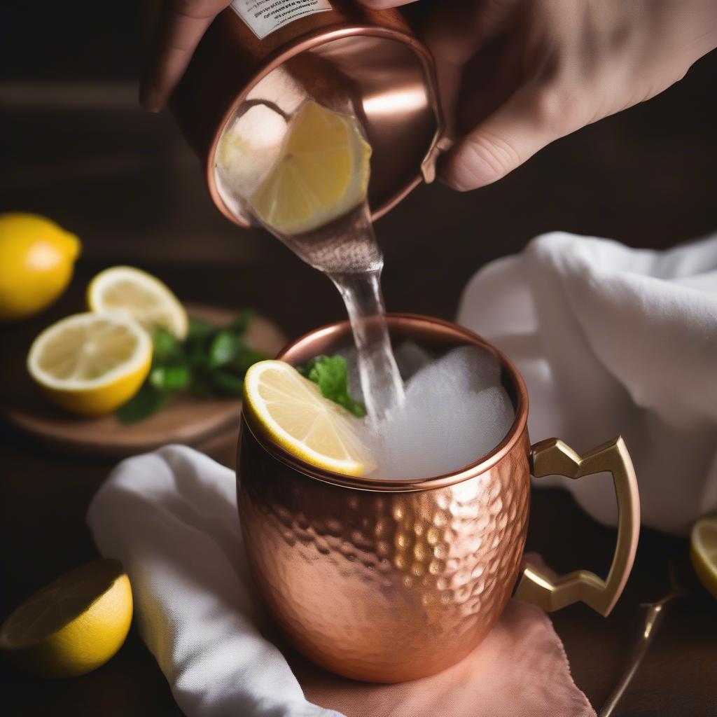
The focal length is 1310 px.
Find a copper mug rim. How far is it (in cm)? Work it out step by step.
Location: (406, 483)
Endpoints: (251, 431), (526, 404)
Span in pixels = √((526 − 251)² + (431 − 404)²) = 276 px
Physical span ≈ 8.5 cm
Distance from the camera = focal length × physical span / span in pixels = 1310 × 8.5 / 276 = 40.3 cm
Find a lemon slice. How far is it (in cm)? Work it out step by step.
Location: (314, 173)
Endpoints: (275, 230), (351, 117)
Span in pixels = √((351 − 275)² + (230 − 117)²) = 136 px
Physical span ≈ 4.9 cm
Distance from the camera = focal length × physical span / span in pixels = 1310 × 4.9 / 136 = 47.2 cm
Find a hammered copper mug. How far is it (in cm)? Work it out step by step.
Location: (412, 535)
Endpoints: (248, 559), (638, 507)
Span in pixels = √((638 − 248)² + (559 − 507)²) = 393 px
Physical span ≈ 12.3 cm
Distance from the camera = focal length × physical span / span in pixels = 1310 × 12.3 / 393 = 41.0 cm
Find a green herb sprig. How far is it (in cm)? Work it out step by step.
Location: (195, 365)
Endpoints: (117, 411), (253, 316)
Span in pixels = √((253 − 117)² + (411 − 316)²) = 166 px
Physical span ≈ 7.7 cm
Distance from the camera = focal length × physical span / span in pixels = 1310 × 7.7 / 166 = 60.8 cm
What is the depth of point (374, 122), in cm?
47.8
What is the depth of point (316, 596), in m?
0.409
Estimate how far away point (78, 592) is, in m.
0.443
